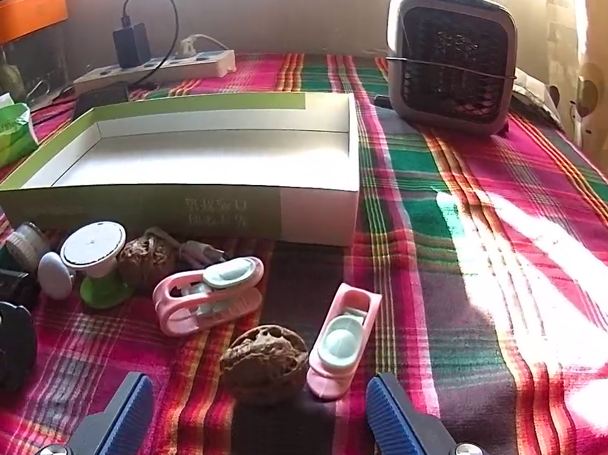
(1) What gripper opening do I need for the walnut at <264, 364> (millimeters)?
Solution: 30
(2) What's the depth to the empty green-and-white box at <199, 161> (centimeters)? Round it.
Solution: 27
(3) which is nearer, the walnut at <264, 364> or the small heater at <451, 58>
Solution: walnut
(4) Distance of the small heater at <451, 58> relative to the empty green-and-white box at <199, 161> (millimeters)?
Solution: 231
